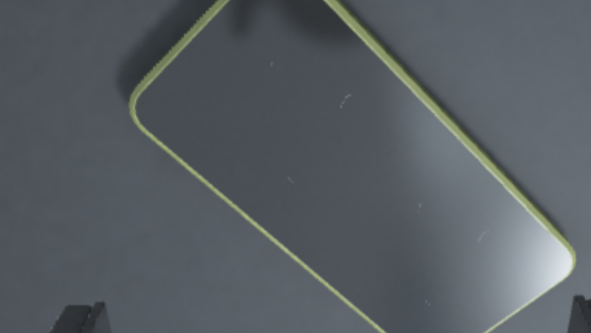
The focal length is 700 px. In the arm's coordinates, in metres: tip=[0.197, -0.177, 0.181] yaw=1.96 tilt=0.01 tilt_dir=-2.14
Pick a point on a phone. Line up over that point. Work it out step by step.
Phone: at (348, 163)
Where the gripper would land: (337, 108)
Error right in the image: about 0.004 m
Error up in the image: about -0.018 m
Image right, in the arm's axes = (cos(yaw), sin(yaw)) = (cos(1.96), sin(1.96)) = (-0.379, 0.925)
Image up, in the arm's axes = (-sin(yaw), cos(yaw)) = (-0.925, -0.379)
Move = error right * image right + error up * image up = 0.004 * (-0.379, 0.925) + (-0.018) * (-0.925, -0.379) = (0.015, 0.011) m
New position = tip + move = (0.197, -0.177) + (0.015, 0.011) = (0.212, -0.166) m
Distance to move = sqrt(0.015^2 + 0.011^2) = 0.019 m
Already lined up (within 0.02 m)? 0.019 < 0.02, so yes
